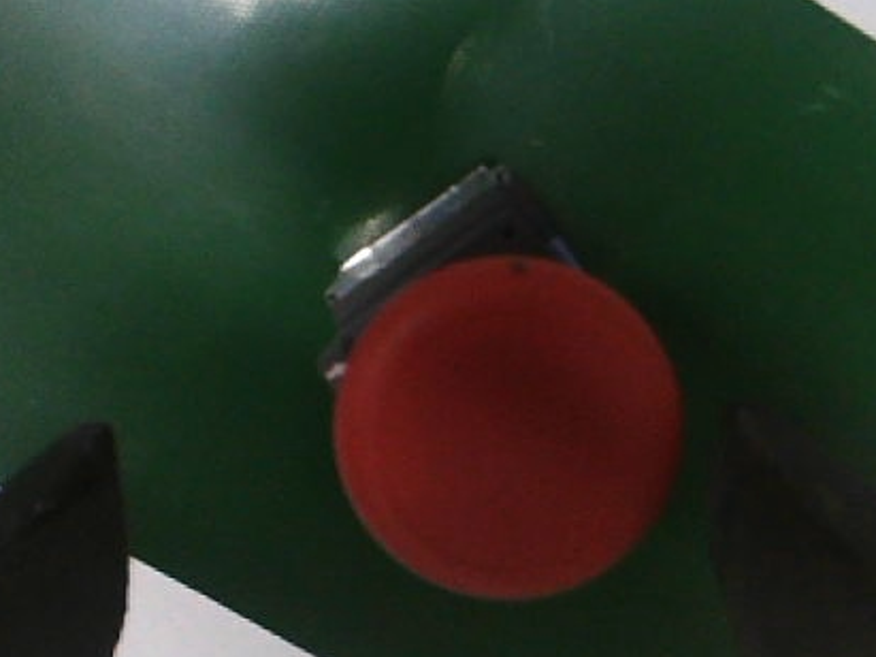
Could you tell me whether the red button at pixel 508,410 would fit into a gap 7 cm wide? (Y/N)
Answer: Y
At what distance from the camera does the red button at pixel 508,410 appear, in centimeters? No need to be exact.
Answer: 13 cm
